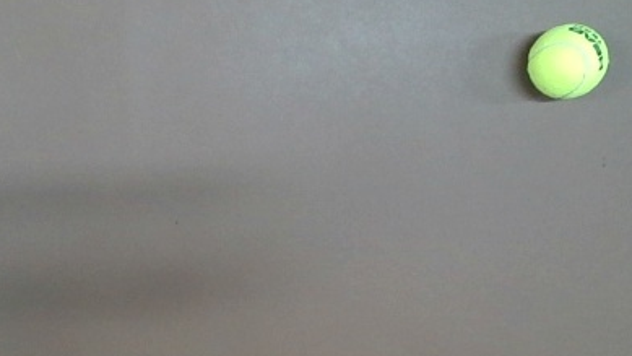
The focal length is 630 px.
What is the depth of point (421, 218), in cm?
63.7
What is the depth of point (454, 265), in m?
0.646
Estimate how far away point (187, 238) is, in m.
0.647
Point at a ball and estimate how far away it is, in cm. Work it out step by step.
Location: (571, 52)
Edge pixels: (568, 25), (568, 98)
Apparent span = 98 - 25 = 73 px
Real span ~ 6.4 cm
Distance from the camera = focal length * real span / apparent span = 630 * 6.4 / 73 = 55.2 cm
